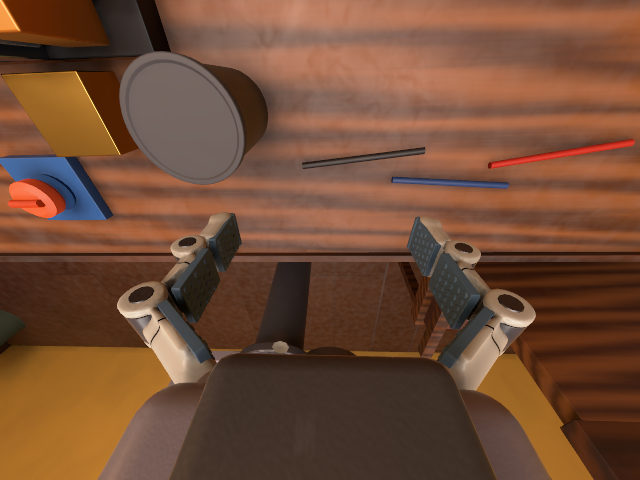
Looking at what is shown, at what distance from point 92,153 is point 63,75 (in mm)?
85

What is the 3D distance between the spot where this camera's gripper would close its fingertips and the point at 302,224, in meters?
0.278

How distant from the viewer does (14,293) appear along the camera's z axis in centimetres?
180.4

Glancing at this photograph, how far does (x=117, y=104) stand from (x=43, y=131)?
0.093 m

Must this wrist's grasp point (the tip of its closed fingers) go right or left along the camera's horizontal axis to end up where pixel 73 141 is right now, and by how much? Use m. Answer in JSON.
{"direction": "left", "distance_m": 0.318}

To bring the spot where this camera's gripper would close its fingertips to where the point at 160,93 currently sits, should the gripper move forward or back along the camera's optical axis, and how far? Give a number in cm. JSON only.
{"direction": "forward", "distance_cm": 5.2}

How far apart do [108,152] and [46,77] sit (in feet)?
0.274

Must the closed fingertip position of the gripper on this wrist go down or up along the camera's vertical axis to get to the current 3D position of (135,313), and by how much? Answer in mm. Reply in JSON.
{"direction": "down", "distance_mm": 31}

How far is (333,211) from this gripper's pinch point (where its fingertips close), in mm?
261

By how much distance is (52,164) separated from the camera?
0.345m

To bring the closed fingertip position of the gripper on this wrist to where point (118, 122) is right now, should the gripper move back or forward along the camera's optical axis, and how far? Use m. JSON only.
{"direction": "forward", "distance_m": 0.153}

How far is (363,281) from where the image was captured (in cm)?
159.4

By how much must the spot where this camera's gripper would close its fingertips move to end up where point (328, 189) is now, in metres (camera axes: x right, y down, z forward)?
(0.011, -0.077, 0.233)

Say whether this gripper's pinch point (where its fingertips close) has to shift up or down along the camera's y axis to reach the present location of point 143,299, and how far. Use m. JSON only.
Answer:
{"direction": "down", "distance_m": 0.027}

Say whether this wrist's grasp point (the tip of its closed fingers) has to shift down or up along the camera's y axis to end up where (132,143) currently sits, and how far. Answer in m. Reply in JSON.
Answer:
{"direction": "up", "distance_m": 0.128}

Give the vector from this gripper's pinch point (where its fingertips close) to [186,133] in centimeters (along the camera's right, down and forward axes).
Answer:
(-12.7, -9.2, 6.9)

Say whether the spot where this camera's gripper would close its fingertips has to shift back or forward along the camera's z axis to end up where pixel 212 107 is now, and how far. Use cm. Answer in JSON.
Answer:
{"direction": "forward", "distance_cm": 5.6}

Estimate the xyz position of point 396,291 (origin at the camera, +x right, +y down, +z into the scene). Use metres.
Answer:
(0.557, 0.375, 1.643)

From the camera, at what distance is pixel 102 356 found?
7.136 ft

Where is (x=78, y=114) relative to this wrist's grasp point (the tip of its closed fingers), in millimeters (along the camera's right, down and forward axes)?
(-291, -144, 130)
